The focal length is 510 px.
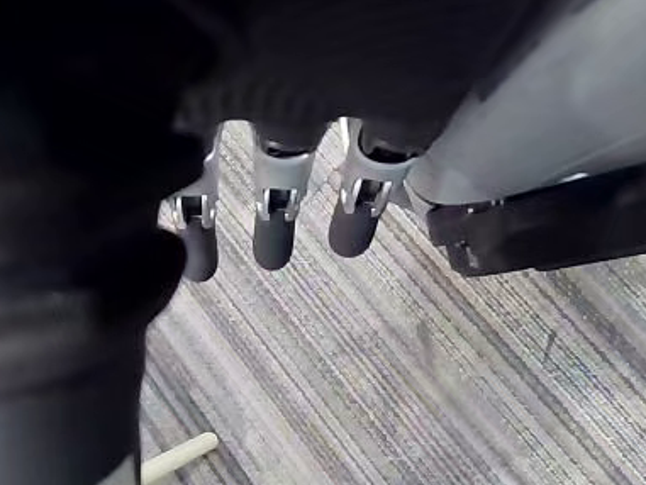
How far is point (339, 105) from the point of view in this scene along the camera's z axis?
0.087m

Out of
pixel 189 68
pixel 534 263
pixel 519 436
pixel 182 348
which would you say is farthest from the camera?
pixel 182 348

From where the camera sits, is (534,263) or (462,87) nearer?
(462,87)

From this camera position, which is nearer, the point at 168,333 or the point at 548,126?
the point at 548,126

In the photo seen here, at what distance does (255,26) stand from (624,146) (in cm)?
8.5

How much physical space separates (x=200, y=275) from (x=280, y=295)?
42.0 centimetres

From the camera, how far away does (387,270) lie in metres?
0.521

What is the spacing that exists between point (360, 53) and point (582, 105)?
4.7 centimetres

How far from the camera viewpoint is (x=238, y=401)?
0.611 m

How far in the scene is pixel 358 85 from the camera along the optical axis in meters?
0.079

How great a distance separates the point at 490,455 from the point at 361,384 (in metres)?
0.138

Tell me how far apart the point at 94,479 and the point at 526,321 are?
472 millimetres

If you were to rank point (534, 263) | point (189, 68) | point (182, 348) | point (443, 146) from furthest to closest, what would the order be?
point (182, 348) → point (534, 263) → point (443, 146) → point (189, 68)

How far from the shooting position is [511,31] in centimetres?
7.4

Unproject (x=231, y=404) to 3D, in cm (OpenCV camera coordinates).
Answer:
(-11.4, 20.3, 61.5)

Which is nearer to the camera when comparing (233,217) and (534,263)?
(534,263)

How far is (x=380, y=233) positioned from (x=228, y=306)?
20.8 centimetres

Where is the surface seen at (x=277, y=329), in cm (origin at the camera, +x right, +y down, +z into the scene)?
(-5.3, 10.1, 57.9)

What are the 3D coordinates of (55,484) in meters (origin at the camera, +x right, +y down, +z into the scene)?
(-0.028, 0.025, 0.048)

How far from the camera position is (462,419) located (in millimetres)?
505

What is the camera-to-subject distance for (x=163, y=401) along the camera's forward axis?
662 millimetres

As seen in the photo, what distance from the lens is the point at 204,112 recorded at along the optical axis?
0.233 ft

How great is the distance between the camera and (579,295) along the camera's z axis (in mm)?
457
